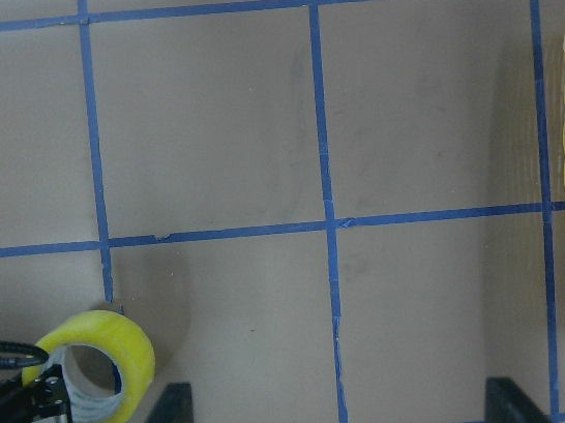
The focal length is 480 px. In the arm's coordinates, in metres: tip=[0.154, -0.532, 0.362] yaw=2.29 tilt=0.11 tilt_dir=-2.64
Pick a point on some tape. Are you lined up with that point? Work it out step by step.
Tape: pixel (106, 331)
Where the gripper would land: (306, 274)
Gap right in the image ≈ -0.195 m
Gap up in the image ≈ -0.046 m
Image right, in the arm's axes = (cos(yaw), sin(yaw)) = (cos(2.29), sin(2.29)) = (-0.659, 0.752)
Image up, in the arm's axes = (-sin(yaw), cos(yaw)) = (-0.752, -0.659)
Move = gap right × image right + gap up × image up = -0.195 × (-0.659, 0.752) + (-0.046) × (-0.752, -0.659) = (0.163, -0.116) m
New position = tip + move = (0.154, -0.532) + (0.163, -0.116) = (0.317, -0.648) m
Distance to move = √(0.163² + (-0.116)²) = 0.200 m
Lined up (within 0.02 m)? 0.200 ≥ 0.02, so no
